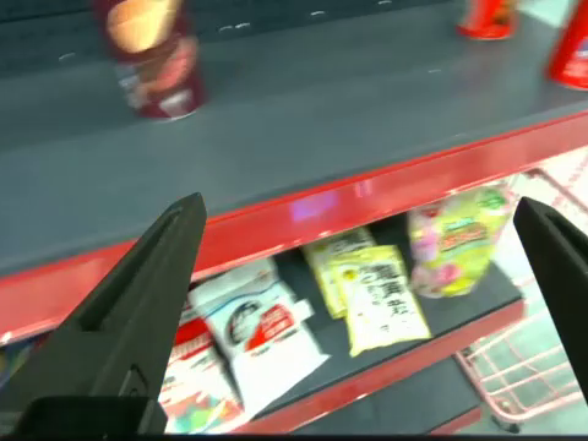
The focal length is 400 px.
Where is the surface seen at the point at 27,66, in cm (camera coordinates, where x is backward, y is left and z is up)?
(-45.7, 28.1, 16.3)

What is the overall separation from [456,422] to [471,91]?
0.85 meters

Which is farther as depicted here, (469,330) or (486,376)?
(486,376)

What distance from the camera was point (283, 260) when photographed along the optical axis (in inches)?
29.77

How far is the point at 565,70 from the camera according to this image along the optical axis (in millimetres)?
377

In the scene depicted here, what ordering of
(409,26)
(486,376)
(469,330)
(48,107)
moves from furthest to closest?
(486,376), (469,330), (409,26), (48,107)

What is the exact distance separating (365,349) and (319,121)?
0.41 metres

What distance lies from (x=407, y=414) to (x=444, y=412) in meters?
0.09

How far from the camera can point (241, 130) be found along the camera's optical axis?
0.35 metres

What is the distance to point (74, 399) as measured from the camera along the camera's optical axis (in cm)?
6.6

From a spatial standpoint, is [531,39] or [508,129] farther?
[531,39]

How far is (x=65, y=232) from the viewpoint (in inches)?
11.12

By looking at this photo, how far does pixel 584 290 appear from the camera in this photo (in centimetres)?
8.7

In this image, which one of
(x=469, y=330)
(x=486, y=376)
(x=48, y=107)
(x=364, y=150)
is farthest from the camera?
(x=486, y=376)

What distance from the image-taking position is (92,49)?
1.525 ft

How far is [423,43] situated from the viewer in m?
0.47

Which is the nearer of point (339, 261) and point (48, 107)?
point (48, 107)

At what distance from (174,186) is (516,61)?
382mm

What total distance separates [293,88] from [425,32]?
8.53 inches

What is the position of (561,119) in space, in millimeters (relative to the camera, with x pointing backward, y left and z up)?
(-347, -247, 93)

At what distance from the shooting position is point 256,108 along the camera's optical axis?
1.244 feet

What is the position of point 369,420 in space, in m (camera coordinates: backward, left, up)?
(-0.918, -0.178, -0.472)

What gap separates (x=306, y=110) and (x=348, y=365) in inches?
16.38
